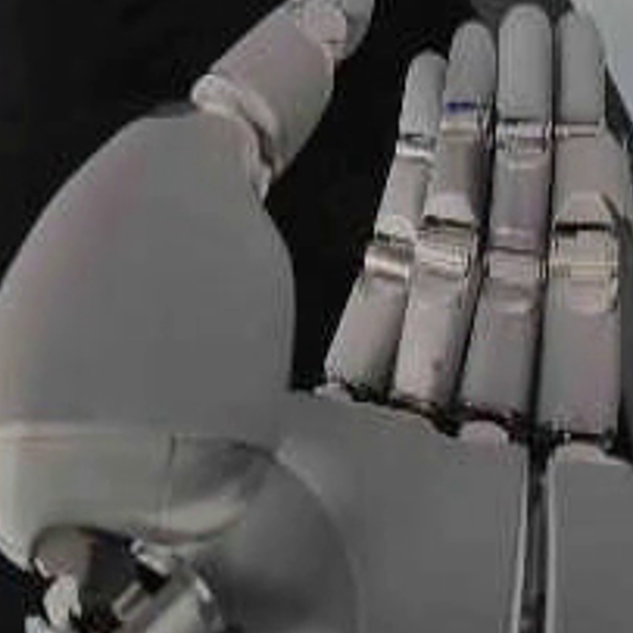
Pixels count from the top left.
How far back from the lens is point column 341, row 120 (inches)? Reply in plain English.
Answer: Measured from the camera, point column 341, row 120 is 23.1 inches away.
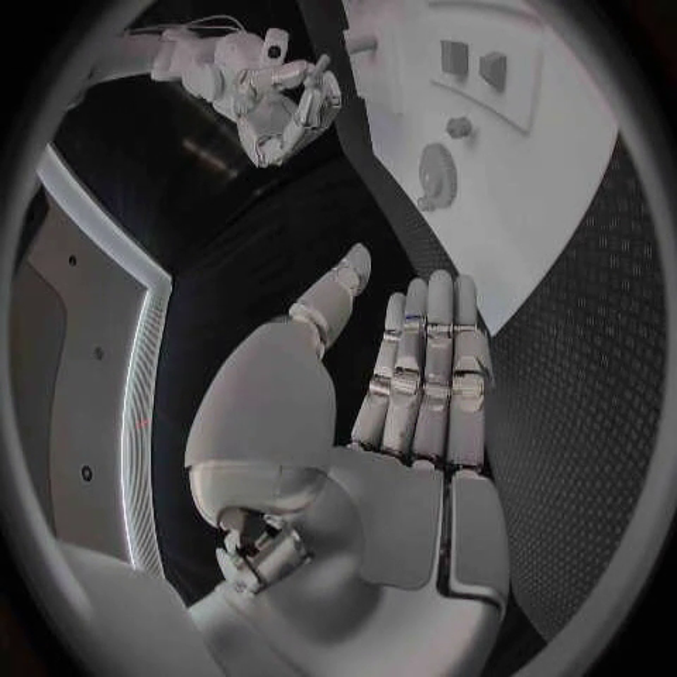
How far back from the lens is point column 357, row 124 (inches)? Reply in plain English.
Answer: Measured from the camera, point column 357, row 124 is 12.7 inches away.
